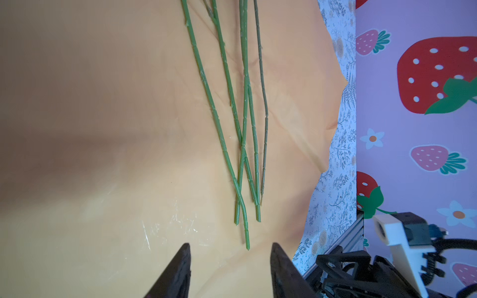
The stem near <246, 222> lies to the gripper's right.
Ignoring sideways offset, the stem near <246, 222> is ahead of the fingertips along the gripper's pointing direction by 110mm.
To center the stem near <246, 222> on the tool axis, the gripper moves 23mm right and 98mm down.
